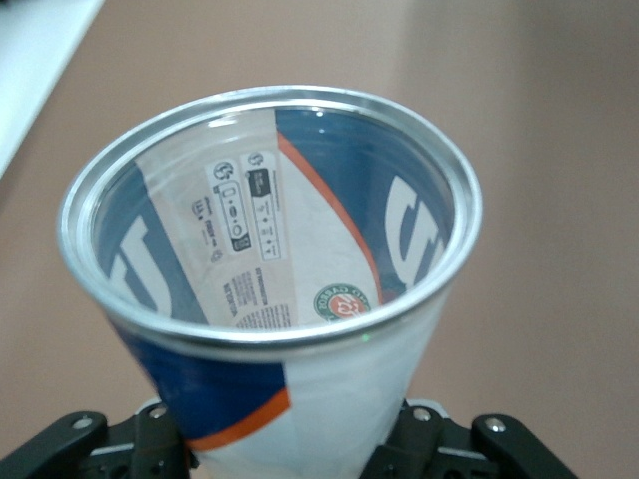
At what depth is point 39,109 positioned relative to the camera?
0.429 meters

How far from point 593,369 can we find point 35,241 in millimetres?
488

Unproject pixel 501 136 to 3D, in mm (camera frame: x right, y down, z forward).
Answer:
(162, -92, 342)

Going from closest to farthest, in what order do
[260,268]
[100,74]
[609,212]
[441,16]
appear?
1. [260,268]
2. [609,212]
3. [441,16]
4. [100,74]

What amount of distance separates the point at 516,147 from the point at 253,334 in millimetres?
343

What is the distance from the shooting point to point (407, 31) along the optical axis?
397 millimetres

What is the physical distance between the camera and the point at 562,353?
0.910ft

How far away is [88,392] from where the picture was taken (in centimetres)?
31.7

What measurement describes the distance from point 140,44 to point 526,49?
16.17 inches

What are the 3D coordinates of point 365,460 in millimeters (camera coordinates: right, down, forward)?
(13, 63, 108)

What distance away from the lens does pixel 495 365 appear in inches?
11.07

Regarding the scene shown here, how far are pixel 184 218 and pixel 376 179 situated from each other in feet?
0.223

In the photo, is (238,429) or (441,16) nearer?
(238,429)

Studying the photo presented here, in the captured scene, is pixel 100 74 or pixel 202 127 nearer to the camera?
pixel 202 127

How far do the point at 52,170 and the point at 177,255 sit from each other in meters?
0.351

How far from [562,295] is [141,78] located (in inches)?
18.01

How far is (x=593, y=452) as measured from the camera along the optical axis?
256 millimetres

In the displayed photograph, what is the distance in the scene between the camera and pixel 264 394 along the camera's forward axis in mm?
72

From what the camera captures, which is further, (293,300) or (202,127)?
(293,300)

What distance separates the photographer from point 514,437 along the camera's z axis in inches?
3.96

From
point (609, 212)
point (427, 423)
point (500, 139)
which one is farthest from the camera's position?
point (500, 139)

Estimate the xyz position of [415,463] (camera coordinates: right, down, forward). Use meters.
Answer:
(0.021, 0.050, 0.086)

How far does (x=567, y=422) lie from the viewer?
0.263 m
